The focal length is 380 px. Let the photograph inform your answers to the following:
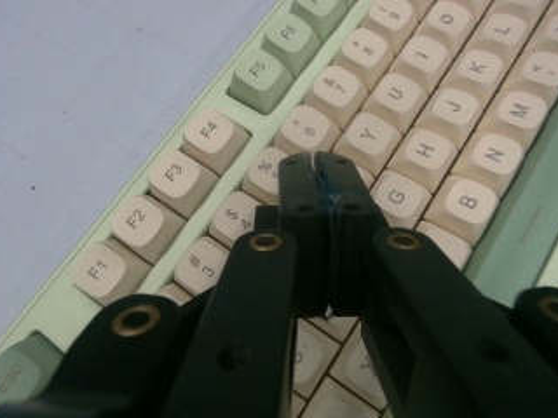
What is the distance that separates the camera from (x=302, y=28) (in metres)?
0.139

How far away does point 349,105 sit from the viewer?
5.09 inches

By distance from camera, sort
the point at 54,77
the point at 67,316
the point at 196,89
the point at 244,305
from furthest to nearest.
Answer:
the point at 54,77 > the point at 196,89 > the point at 67,316 > the point at 244,305

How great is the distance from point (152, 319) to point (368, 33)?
4.80 inches

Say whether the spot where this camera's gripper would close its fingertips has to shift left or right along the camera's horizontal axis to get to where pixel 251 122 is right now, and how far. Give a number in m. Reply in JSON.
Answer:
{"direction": "left", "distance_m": 0.019}

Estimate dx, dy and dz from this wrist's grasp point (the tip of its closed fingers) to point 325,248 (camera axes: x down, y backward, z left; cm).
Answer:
(1.4, 2.0, -0.2)

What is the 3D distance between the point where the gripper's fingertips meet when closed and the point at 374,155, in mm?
31

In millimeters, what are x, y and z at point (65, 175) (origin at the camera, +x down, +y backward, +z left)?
(-16, -183, 101)

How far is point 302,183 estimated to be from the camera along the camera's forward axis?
0.316 ft

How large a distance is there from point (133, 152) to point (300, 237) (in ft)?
0.409

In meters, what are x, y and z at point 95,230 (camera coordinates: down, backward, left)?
(0.007, -0.127, 0.061)

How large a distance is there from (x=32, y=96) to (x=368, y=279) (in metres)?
0.208

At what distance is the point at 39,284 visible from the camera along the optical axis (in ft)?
0.540

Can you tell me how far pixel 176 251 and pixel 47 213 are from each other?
9.1cm

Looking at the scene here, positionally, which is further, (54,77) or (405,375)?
(54,77)

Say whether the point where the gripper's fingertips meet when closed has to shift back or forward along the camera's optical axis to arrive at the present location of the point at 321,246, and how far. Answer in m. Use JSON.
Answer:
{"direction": "back", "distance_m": 0.021}

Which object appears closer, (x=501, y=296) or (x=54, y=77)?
(x=501, y=296)

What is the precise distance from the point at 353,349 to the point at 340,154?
0.061 m

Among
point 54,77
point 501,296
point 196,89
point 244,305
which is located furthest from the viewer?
point 54,77

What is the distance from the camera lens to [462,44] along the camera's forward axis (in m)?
0.137

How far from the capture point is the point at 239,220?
0.393 feet

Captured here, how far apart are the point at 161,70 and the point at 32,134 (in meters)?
0.073

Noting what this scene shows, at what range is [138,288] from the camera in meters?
0.124

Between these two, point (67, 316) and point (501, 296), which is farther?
point (67, 316)

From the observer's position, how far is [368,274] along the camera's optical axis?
0.082 metres

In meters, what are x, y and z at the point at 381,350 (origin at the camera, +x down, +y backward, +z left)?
(0.029, -0.076, -0.021)

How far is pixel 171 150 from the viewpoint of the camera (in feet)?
0.419
